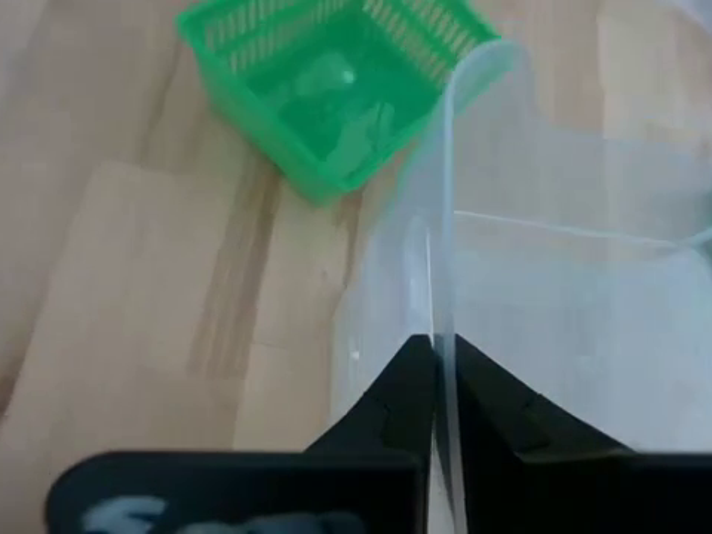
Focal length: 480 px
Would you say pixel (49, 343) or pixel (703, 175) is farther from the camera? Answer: pixel (703, 175)
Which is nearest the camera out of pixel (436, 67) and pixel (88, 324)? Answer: pixel (88, 324)
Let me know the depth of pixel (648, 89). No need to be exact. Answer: approximately 0.39 m
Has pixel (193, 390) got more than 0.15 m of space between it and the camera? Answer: yes
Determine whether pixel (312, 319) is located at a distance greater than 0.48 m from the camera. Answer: no
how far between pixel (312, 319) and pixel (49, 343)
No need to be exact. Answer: approximately 0.12 m
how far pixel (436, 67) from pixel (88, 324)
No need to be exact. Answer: approximately 0.24 m
